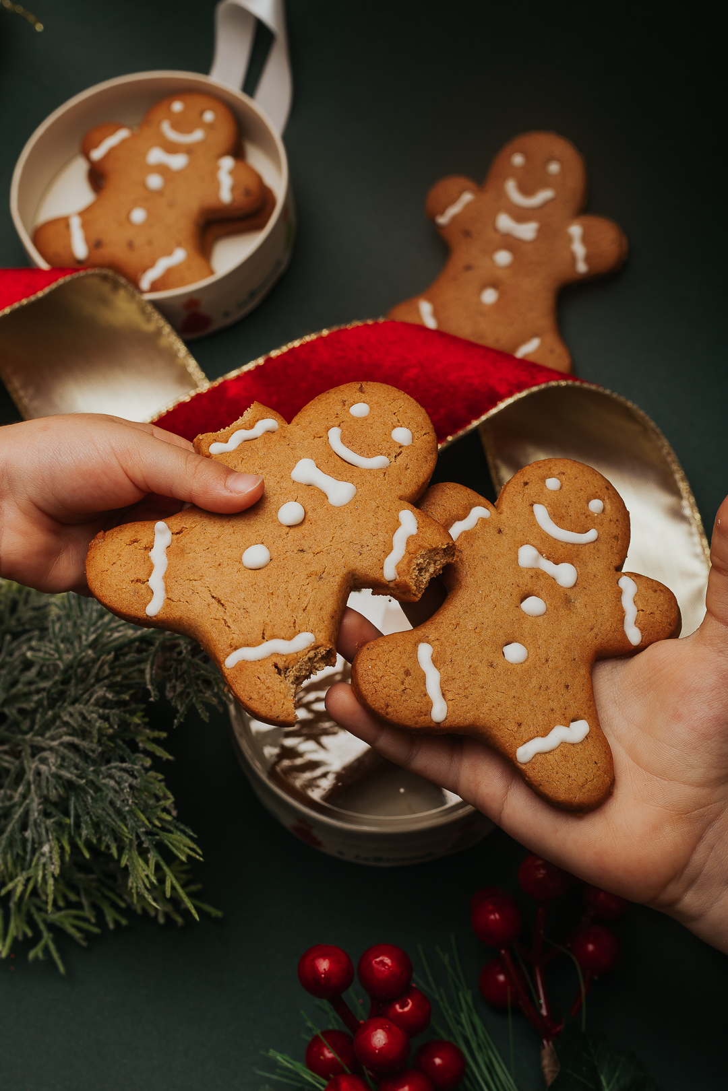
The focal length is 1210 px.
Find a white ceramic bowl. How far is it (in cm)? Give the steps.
Location: (71, 193)
Edge pixels: (42, 123), (285, 265)
Apparent size = √((285 - 42)² + (265 - 123)²) = 281 px
Actual size ≈ 11.5 cm
Distance from the camera = focal length · actual size / apparent size = 1210 · 11.5 / 281 = 49.5 cm
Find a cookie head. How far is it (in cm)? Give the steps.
Location: (372, 436)
Edge pixels: (306, 406), (433, 465)
Apparent size = √((433 - 306)² + (465 - 406)²) = 140 px
Actual size ≈ 3.9 cm
Distance from the camera = focal length · actual size / apparent size = 1210 · 3.9 / 140 = 33.7 cm
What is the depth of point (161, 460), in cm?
33.9
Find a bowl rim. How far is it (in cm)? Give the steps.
Location: (121, 84)
Edge pixels: (17, 163), (287, 172)
Apparent size = √((287 - 17)² + (172 - 163)²) = 270 px
Actual size ≈ 10.9 cm
Distance from the camera = focal length · actual size / apparent size = 1210 · 10.9 / 270 = 48.8 cm
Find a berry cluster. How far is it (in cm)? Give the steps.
Location: (507, 932)
Edge pixels: (514, 1006), (569, 875)
Apparent size = √((569 - 514)² + (1006 - 875)²) = 142 px
Actual size ≈ 4.6 cm
Distance from the camera = focal length · actual size / apparent size = 1210 · 4.6 / 142 = 39.2 cm
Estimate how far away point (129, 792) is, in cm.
37.1
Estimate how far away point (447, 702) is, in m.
0.322
